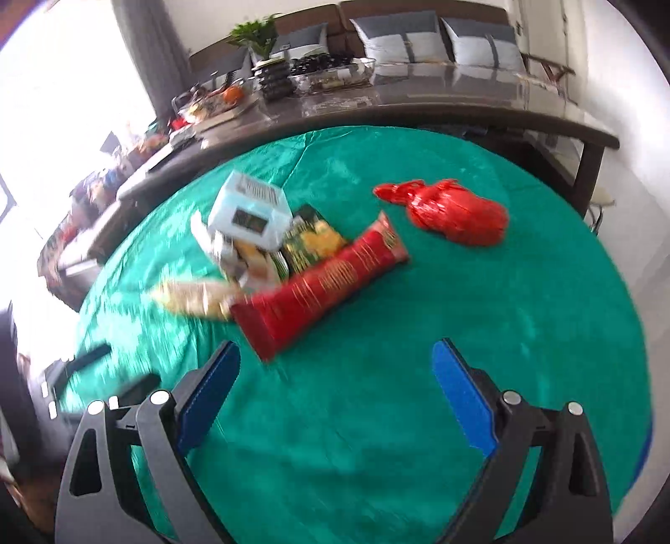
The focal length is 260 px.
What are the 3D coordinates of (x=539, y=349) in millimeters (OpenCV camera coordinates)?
(130, 46, 120)

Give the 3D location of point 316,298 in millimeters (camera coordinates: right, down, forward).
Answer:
(-10, 13, 155)

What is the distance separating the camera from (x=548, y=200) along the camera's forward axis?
0.194m

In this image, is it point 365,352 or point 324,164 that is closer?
point 365,352

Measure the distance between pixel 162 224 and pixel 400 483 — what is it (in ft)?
1.388

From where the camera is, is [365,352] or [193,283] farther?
[193,283]

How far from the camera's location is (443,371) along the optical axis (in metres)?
0.097

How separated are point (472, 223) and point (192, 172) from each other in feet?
1.771

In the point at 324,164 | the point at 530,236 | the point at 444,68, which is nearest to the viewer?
the point at 530,236

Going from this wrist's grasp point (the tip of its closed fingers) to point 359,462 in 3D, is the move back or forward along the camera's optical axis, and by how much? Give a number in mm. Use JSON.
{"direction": "back", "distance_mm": 19}

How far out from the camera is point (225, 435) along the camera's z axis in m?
0.129

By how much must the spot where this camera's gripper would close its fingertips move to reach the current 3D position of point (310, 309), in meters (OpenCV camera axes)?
(-0.015, -0.017, 0.027)

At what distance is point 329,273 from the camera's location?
0.158m

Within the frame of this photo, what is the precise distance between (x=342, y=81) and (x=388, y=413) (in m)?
0.661

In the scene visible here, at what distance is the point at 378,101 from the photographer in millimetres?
382

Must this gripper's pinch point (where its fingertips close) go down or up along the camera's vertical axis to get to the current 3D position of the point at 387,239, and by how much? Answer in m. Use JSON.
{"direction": "up", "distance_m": 0.063}

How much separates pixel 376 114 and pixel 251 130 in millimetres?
240

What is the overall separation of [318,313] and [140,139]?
1429 mm

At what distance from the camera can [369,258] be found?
0.540 ft

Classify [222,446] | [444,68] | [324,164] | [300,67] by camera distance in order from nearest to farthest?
1. [222,446]
2. [324,164]
3. [300,67]
4. [444,68]

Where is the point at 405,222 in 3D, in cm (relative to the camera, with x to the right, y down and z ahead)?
(6.1, -4.8, 21.3)

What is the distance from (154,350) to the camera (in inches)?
7.15

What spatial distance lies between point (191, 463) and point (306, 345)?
0.388 feet

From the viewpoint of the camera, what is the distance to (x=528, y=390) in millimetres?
108

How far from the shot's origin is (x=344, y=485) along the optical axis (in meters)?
0.102

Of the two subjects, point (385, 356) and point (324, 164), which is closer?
point (385, 356)

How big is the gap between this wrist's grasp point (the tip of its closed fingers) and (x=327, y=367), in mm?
27
